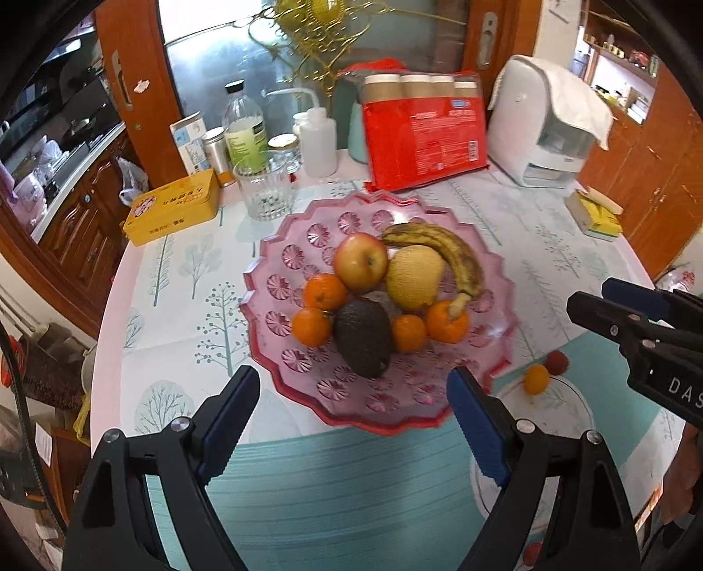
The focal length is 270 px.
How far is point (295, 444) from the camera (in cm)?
23.5
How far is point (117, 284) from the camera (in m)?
0.338
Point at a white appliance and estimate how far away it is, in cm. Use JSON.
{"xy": [543, 128], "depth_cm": 33.4}
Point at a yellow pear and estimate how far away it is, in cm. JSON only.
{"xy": [414, 282], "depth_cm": 26.2}
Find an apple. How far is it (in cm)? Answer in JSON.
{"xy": [360, 262], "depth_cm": 27.8}
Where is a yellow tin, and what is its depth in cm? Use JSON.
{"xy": [174, 205], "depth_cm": 36.2}
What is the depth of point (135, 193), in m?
1.114
